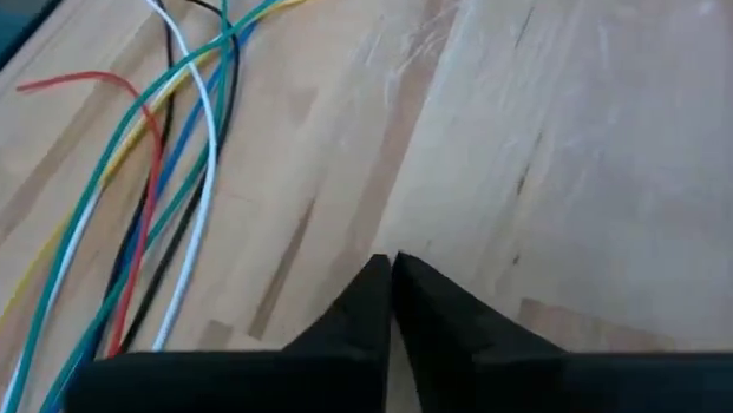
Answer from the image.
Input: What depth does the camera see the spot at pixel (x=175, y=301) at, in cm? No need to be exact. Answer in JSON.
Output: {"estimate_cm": 9}
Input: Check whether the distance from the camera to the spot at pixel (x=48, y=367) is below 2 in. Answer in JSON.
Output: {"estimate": false}
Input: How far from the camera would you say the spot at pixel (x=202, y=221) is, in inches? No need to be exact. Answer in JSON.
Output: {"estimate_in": 4}
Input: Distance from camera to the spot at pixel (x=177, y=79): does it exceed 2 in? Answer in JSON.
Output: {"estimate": true}
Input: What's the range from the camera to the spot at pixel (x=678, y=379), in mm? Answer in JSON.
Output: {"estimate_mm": 35}
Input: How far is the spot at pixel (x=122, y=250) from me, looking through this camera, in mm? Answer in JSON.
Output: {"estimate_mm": 103}
